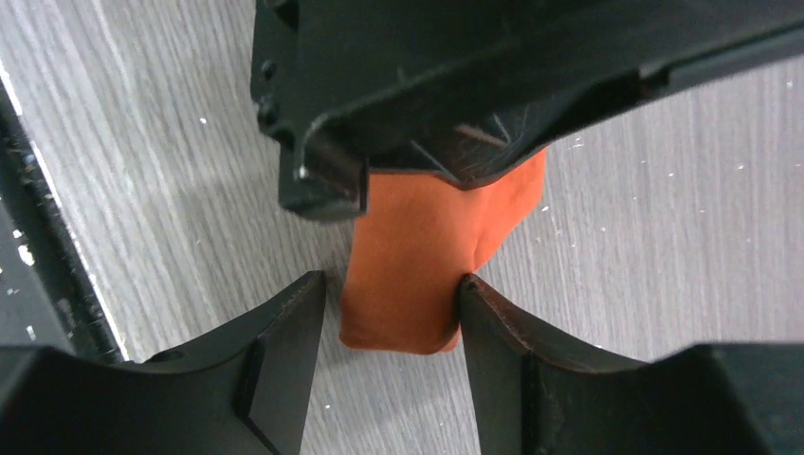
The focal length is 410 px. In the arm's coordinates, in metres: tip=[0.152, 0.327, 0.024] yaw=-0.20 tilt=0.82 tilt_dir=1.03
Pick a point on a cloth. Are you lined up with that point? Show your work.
Cloth: at (433, 229)
Where the gripper would land if lowered vertically: (388, 282)
Offset right in the image ≈ 0.010 m
Offset up in the image ≈ 0.020 m
Image right, in the arm's axes = (cos(yaw), sin(yaw)) = (cos(-0.20), sin(-0.20)) = (0.980, -0.199)
Image up, in the arm's axes = (-sin(yaw), cos(yaw)) = (0.199, 0.980)
Move = offset right * image right + offset up * image up = 0.010 * (0.980, -0.199) + 0.020 * (0.199, 0.980) = (0.014, 0.018) m
New position = tip + move = (0.152, 0.327) + (0.014, 0.018) = (0.166, 0.345) m
Length of the move = sqrt(0.014^2 + 0.018^2) = 0.023 m
Lined up (within 0.02 m)? 0.023 >= 0.02, so no
